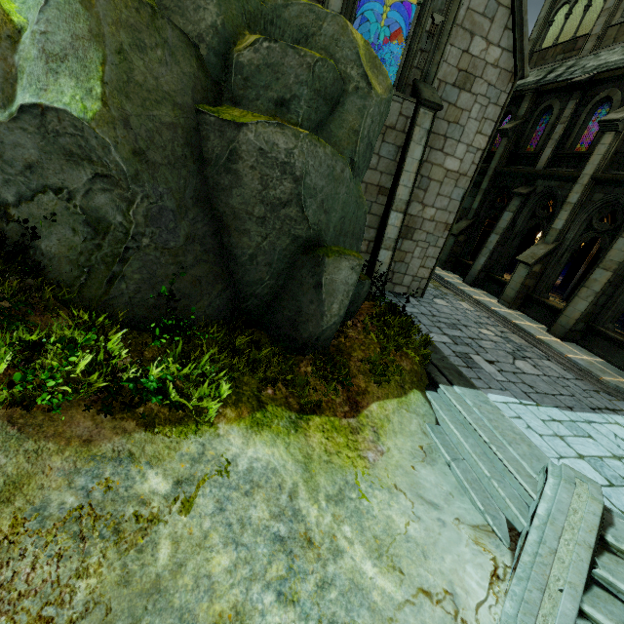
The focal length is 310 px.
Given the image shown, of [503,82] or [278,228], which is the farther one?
[503,82]

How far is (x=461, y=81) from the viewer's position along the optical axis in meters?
9.35

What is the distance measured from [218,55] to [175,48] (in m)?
0.86

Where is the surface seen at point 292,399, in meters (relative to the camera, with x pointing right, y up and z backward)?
(-0.36, -1.57, -5.60)

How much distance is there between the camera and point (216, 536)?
342 cm

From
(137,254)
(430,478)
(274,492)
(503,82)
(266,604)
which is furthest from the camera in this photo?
(503,82)

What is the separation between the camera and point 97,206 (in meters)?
4.50

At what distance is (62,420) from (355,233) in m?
6.41

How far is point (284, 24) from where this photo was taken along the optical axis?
6.17m

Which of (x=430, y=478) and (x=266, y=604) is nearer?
(x=266, y=604)

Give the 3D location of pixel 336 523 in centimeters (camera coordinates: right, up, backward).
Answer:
(33, -280, -414)

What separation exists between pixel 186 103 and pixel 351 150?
3200mm

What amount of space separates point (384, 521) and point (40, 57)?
24.8 feet

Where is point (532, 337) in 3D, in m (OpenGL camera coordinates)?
(7.68, -0.90, -10.84)

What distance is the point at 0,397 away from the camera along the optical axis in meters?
3.04

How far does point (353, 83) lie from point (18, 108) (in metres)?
5.56

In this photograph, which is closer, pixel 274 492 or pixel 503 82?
pixel 274 492

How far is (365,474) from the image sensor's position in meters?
4.95

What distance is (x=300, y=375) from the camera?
6184mm

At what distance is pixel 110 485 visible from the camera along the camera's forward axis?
10.6ft

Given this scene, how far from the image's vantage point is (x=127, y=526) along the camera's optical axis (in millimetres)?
3080

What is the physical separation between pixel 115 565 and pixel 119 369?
6.70ft

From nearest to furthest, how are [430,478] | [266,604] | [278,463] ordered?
[266,604] < [278,463] < [430,478]
